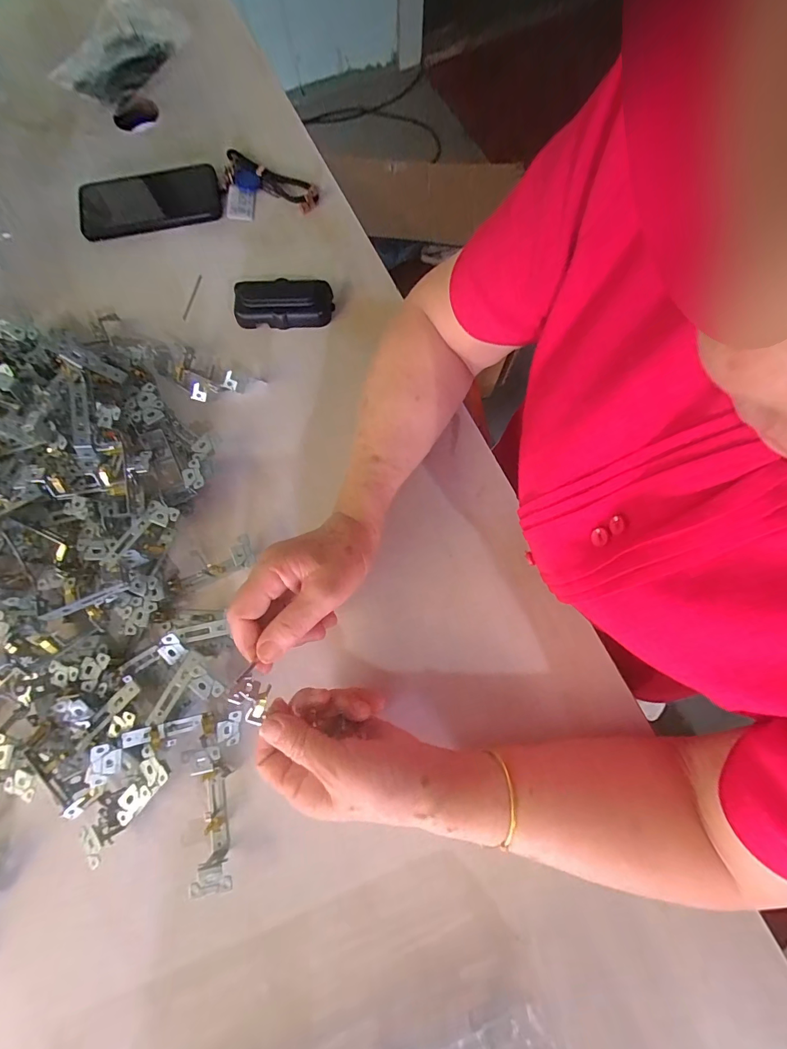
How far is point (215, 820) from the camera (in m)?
0.32
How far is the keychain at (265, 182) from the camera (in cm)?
48.5
